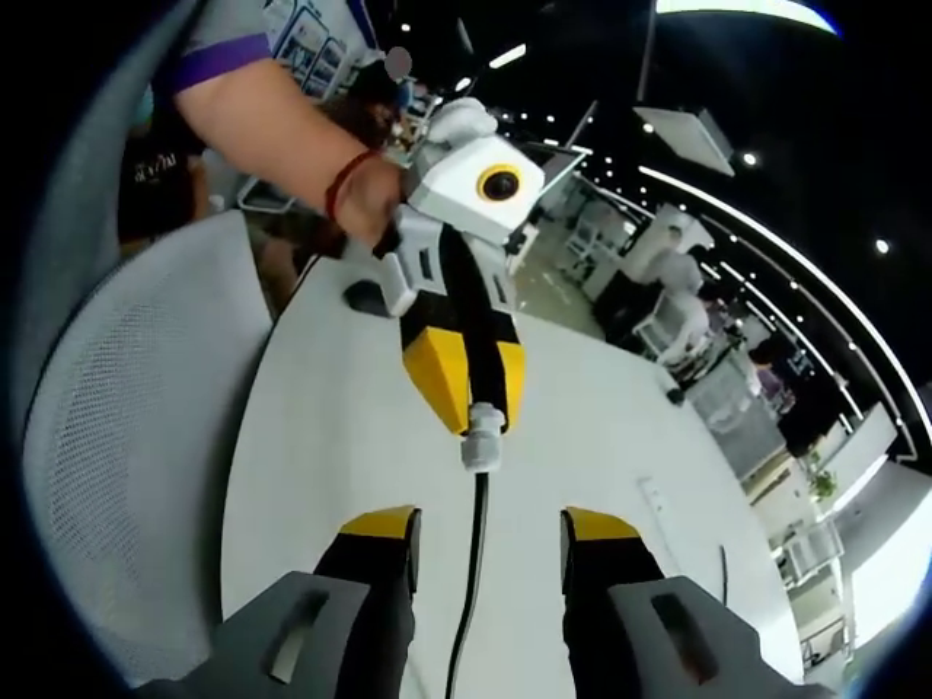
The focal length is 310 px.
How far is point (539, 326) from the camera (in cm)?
71.5
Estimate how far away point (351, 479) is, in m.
0.258
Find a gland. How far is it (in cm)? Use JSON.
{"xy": [482, 434], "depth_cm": 12.9}
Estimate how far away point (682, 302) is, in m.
2.393
